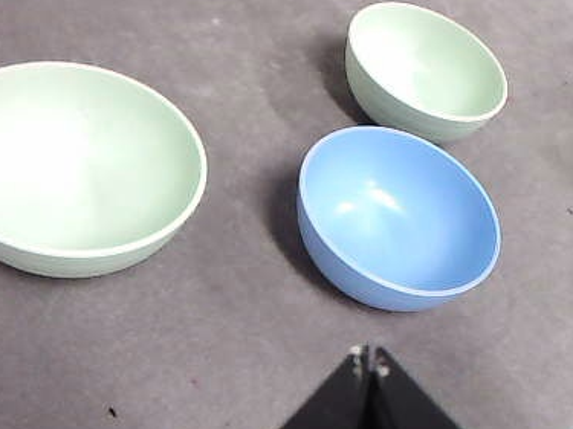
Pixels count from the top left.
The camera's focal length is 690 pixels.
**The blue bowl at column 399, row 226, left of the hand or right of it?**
right

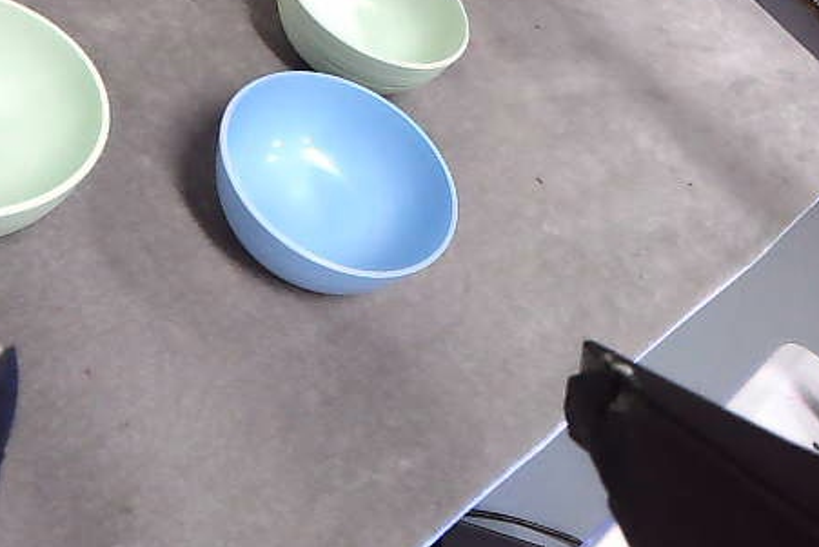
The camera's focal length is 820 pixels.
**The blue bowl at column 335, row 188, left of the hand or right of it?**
right

